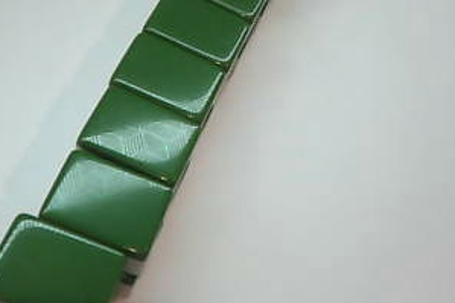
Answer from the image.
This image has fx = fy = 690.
To fit around the tile at (99,200), the fingers should spread 4 cm.
Relative to the camera, the tile at (99,200) sits at a depth of 26 cm.
